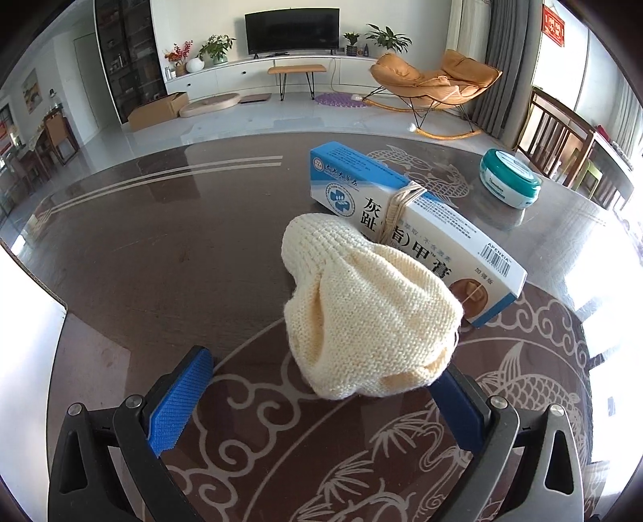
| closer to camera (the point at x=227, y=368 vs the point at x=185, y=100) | point at x=227, y=368 |
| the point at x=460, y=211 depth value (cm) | 17.6 |
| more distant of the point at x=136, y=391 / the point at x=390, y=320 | point at x=136, y=391 |
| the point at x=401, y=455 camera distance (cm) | 8.7 |
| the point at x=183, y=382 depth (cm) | 8.0 |
